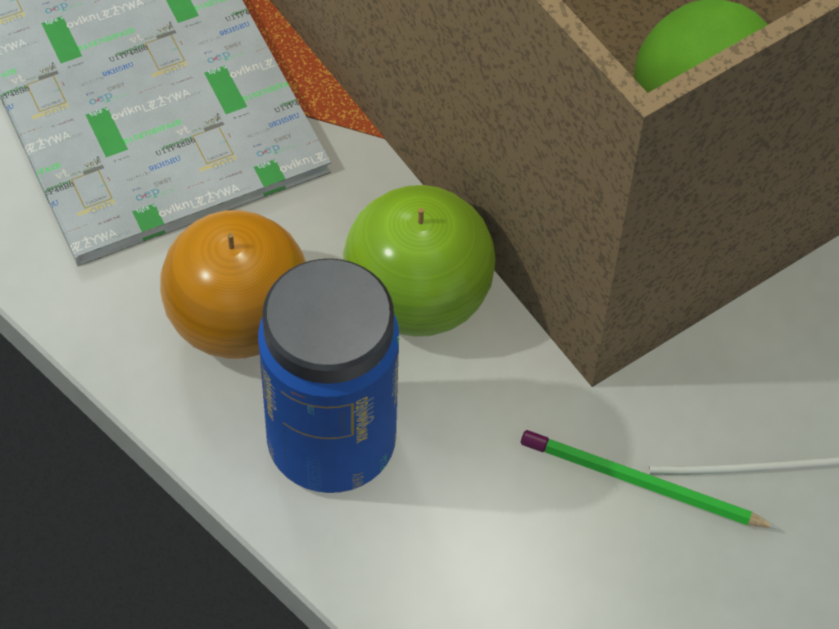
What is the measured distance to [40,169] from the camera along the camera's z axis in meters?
1.07

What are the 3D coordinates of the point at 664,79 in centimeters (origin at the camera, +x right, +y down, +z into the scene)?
(12.1, -11.6, 104.7)

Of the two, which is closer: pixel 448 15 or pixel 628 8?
pixel 448 15

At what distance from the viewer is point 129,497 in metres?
1.74

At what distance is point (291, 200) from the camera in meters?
1.08

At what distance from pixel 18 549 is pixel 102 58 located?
708mm

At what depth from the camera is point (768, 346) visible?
1040 mm

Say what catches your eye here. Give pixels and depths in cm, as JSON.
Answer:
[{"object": "jar", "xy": [329, 374], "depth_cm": 89.5}]

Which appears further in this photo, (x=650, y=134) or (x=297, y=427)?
(x=297, y=427)

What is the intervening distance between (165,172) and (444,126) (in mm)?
152

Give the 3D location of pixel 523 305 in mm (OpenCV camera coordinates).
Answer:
(52, -5, 1048)

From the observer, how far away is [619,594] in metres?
0.97

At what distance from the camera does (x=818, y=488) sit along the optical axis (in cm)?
100.0

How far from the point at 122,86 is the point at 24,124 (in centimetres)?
5.5

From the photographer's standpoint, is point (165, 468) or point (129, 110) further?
point (129, 110)

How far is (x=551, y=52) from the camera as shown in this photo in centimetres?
87.9

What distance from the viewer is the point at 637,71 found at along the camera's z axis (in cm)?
106.7

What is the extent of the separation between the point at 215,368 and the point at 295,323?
135mm
